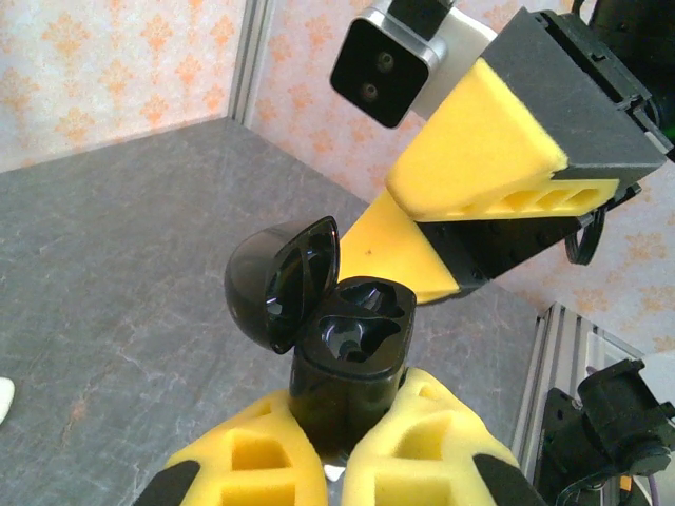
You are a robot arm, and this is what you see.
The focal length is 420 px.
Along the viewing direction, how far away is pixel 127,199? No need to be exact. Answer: That's 57 centimeters.
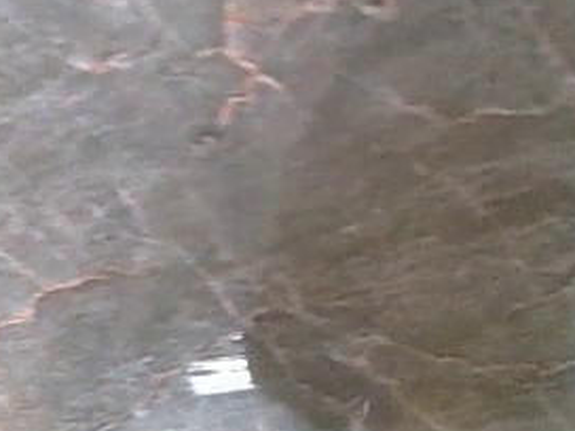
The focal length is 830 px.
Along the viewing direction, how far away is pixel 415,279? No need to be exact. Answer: That's 9 centimeters.
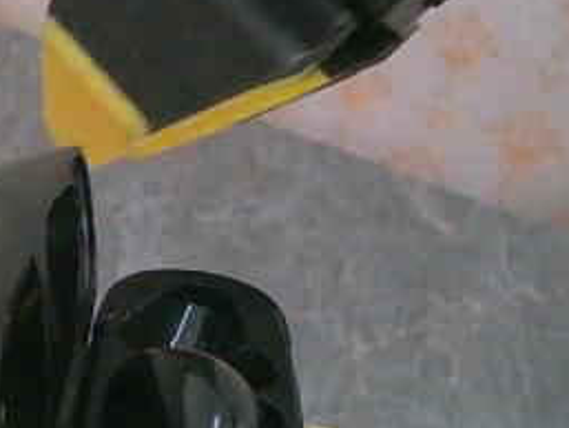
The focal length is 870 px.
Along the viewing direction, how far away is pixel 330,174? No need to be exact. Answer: That's 69 centimeters.
